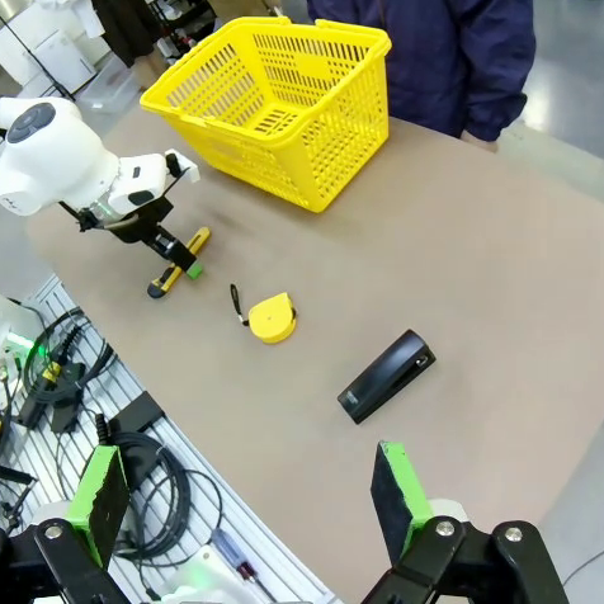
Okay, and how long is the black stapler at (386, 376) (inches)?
4.4 in.
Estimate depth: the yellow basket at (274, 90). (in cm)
81.4 cm.
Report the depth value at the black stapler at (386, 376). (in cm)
46.9 cm.
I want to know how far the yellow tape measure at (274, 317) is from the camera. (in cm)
59.1 cm.
